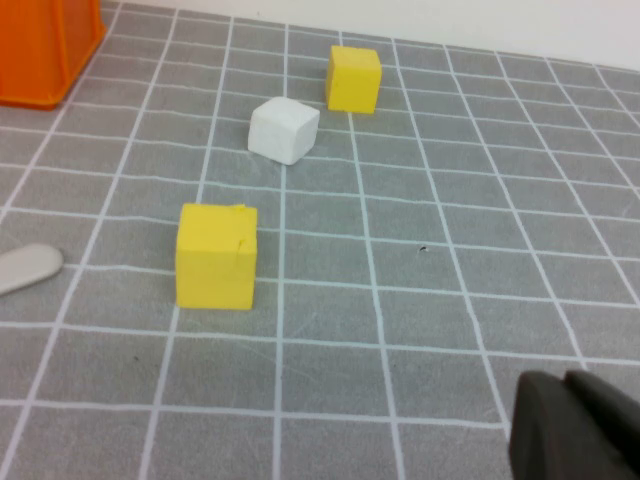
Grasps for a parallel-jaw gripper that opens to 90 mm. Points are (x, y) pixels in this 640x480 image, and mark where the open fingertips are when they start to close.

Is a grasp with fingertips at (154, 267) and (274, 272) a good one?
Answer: Yes

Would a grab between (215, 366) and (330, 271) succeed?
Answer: No

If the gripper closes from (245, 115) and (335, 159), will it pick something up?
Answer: Yes

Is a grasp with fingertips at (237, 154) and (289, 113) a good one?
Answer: Yes

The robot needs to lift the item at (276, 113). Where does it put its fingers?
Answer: [[242, 158], [335, 133]]

